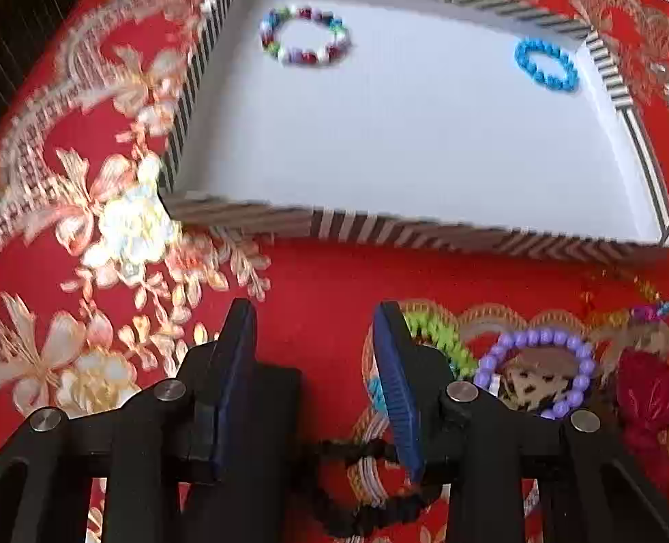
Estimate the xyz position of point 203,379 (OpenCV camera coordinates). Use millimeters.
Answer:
(-28, 24, 86)

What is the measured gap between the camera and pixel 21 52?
0.342 metres

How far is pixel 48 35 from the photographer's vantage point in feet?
1.247

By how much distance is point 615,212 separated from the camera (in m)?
0.261

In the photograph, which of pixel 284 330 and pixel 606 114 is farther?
pixel 606 114

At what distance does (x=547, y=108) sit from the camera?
28.5cm

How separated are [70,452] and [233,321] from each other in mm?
54

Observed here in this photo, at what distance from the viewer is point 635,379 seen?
0.189 m

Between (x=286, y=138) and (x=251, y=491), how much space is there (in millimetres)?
197

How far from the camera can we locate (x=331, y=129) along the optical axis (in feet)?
0.832

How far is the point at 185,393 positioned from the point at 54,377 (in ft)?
0.545

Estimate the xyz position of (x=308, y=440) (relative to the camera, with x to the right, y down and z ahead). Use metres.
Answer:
(-0.012, 0.084, 0.196)

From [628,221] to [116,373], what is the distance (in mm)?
351

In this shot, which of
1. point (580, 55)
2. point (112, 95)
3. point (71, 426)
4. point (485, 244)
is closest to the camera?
point (71, 426)

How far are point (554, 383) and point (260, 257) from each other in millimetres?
173

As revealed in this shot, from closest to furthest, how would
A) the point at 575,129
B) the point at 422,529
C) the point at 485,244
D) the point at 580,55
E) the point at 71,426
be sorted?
1. the point at 71,426
2. the point at 422,529
3. the point at 485,244
4. the point at 575,129
5. the point at 580,55

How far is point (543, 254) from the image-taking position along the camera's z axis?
0.752 ft

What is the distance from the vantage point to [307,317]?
0.711 feet

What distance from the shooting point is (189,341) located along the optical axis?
8.08 inches

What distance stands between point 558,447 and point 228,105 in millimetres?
254

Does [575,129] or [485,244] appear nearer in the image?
[485,244]

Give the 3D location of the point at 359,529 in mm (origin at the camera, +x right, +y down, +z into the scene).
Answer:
(13, 124, 173)

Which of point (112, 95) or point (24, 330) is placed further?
point (112, 95)
